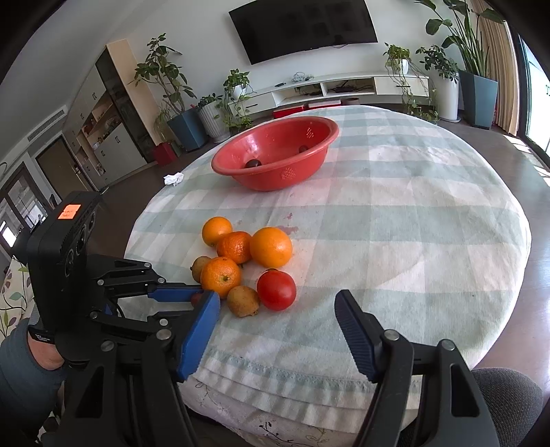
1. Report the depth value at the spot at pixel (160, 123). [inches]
92.8 in
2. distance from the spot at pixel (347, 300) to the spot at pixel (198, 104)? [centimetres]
282.1 cm
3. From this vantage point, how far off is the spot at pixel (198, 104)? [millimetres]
2106 mm
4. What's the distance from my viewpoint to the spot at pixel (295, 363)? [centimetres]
13.2 cm
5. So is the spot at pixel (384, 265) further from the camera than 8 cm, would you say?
Yes
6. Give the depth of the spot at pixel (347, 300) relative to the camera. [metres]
0.099 m
